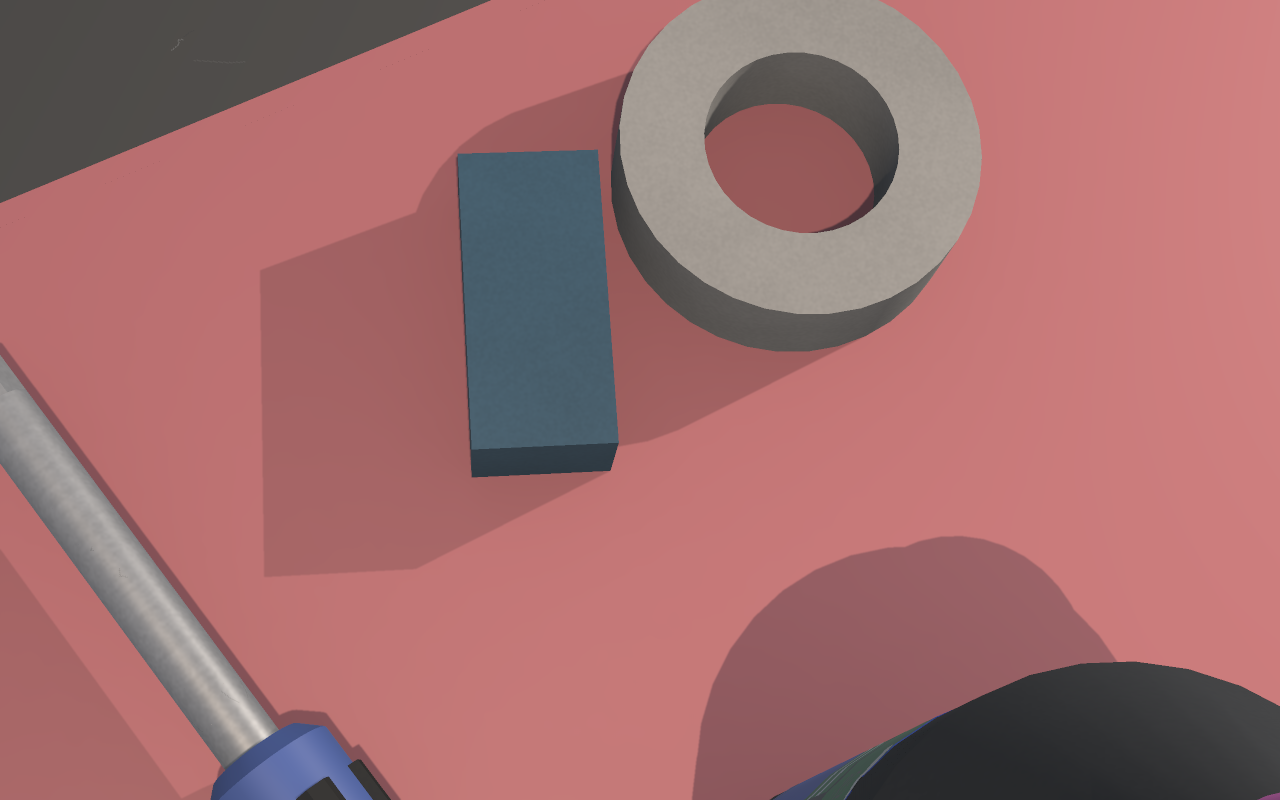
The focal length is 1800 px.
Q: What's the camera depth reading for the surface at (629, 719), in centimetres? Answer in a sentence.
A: It's roughly 28.2 cm from the lens.
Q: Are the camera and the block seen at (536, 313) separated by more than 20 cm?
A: Yes
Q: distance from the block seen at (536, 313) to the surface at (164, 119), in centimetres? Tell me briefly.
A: approx 37.9 cm
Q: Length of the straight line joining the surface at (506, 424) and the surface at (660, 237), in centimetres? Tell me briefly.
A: 3.9 cm
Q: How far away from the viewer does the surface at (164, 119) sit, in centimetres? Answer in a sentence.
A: The surface at (164, 119) sits about 62.1 cm away.
